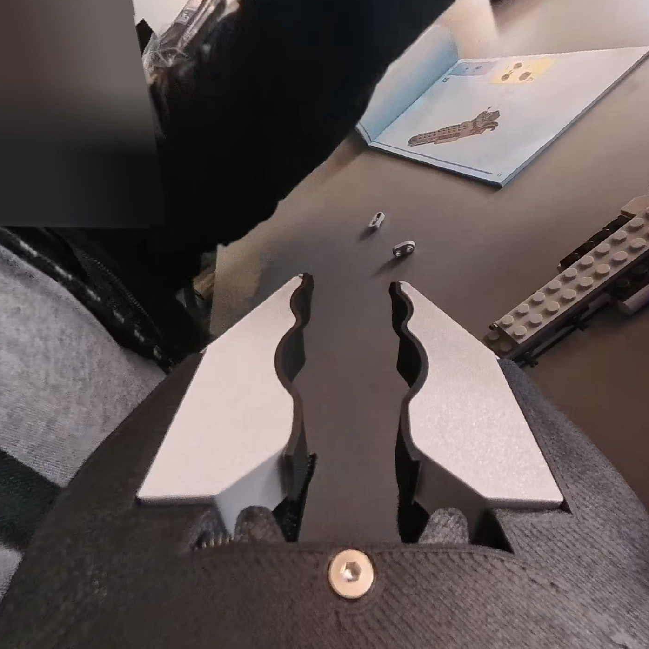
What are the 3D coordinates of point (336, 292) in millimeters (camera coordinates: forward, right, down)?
(277, 11, -24)

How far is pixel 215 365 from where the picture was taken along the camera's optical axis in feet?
0.306

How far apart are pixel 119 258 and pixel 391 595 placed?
31.6cm

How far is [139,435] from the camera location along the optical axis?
76mm

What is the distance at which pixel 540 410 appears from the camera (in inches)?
3.08

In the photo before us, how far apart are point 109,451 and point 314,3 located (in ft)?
0.730

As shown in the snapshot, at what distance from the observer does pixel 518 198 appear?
0.216 meters

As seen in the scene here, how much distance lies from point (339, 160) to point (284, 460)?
0.406m

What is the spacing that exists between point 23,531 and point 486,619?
0.615ft

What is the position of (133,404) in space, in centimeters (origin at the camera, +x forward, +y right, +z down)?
(24.5, -11.7, 4.9)

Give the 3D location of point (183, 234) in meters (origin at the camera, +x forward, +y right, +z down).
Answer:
(0.316, -0.113, -0.075)

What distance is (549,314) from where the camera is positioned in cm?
14.7

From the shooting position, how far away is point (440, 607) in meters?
0.047

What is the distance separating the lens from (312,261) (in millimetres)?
326

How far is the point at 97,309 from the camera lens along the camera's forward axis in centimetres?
25.3

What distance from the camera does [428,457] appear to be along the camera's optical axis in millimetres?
70

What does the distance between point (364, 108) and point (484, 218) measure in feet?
0.351
